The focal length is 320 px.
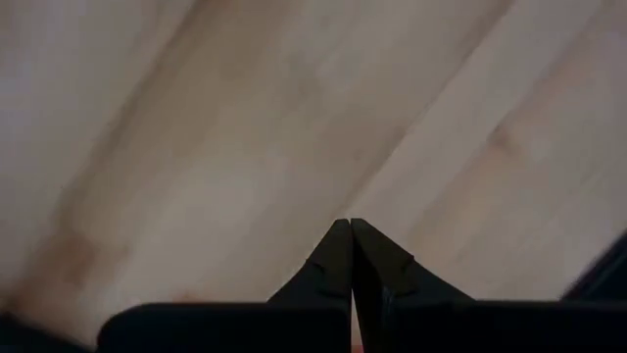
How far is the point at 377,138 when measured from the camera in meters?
0.195

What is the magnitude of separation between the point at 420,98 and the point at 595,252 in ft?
0.653

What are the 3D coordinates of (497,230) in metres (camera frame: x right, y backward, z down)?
(0.132, -0.228, 0.037)

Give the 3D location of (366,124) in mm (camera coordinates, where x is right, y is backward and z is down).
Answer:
(31, -192, -33)

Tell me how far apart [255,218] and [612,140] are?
0.255 m

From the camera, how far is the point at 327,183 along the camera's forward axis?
0.649ft

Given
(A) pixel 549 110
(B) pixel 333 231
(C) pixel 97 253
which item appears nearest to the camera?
(B) pixel 333 231

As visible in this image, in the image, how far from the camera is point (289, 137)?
186 millimetres

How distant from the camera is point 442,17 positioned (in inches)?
7.15

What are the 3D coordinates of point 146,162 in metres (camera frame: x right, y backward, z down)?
(-0.095, -0.177, -0.010)

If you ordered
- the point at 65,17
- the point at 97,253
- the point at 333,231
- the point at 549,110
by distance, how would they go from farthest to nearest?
the point at 549,110
the point at 97,253
the point at 65,17
the point at 333,231

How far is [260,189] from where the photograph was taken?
0.192m

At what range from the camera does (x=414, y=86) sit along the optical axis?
190 millimetres

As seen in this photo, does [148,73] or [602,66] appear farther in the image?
[602,66]

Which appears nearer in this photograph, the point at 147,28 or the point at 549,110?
the point at 147,28

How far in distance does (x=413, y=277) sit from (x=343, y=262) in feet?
0.052

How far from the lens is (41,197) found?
174 millimetres

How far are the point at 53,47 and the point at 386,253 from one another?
0.613 ft

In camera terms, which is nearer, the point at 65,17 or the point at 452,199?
the point at 65,17

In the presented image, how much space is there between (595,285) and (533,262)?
0.227ft

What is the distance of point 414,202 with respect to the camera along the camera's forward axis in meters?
0.211

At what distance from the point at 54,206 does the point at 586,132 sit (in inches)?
13.41

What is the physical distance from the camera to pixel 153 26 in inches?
6.31
